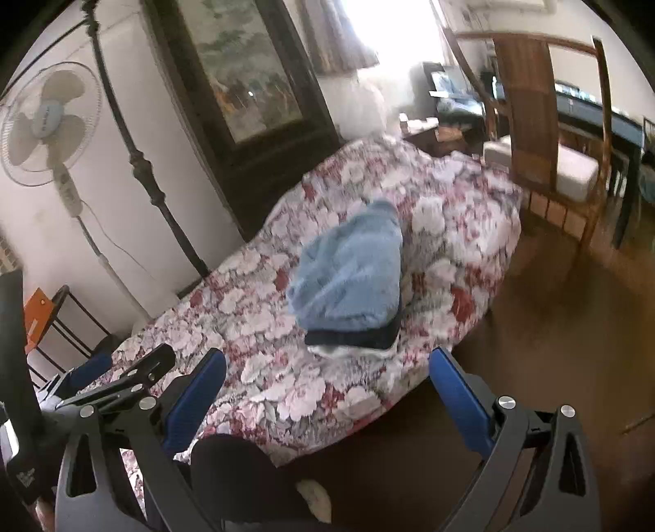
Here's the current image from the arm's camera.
the depth at point (266, 176)? 101.7 cm
What's the distance to point (493, 262) from the camera position? 45.1 cm
depth from camera for point (414, 225) 55.0 cm
